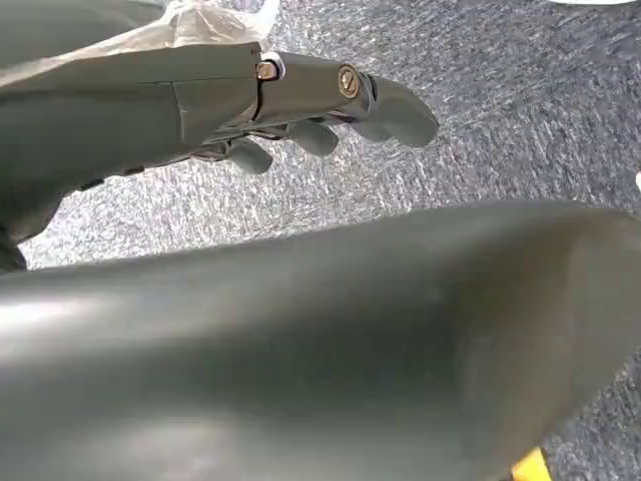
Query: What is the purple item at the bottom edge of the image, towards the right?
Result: It is orange-yellow, not purple; its identity is unclear.
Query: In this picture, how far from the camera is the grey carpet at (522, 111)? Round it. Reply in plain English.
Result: Roughly 0.57 m.
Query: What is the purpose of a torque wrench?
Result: A torque wrench is used to tighten a fastener to a specified torque.
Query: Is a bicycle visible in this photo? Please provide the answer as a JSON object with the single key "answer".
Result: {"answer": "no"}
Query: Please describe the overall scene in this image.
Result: Dark grey robotic fingers extend from the left over a speckled grey carpet, with a piece of translucent, plastic-like material at the upper left. A large, smooth, blurred dark grey form fills much of the lower part of the view. A small piece of something orange-yellow is visible near the bottom right.
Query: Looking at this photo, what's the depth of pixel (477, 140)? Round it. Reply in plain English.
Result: 0.58 m from the camera.
